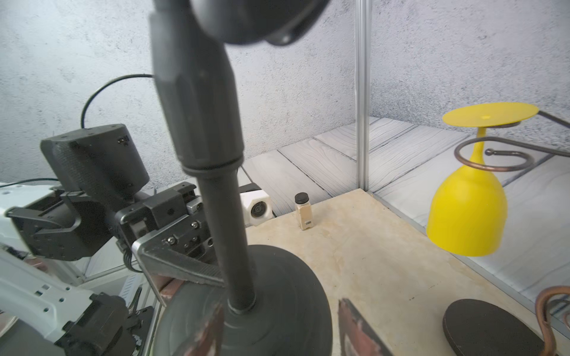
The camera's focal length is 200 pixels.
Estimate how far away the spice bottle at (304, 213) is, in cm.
61.7
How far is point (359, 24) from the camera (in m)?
0.554
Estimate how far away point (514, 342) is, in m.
0.307
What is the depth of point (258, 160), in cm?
64.3
